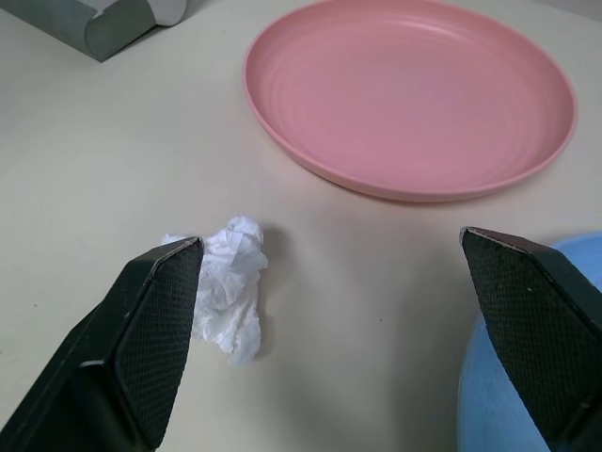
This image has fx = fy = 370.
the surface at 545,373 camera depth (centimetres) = 6.8
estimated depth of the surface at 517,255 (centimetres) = 7.6
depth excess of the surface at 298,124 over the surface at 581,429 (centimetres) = 17.2
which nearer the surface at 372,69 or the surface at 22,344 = surface at 22,344
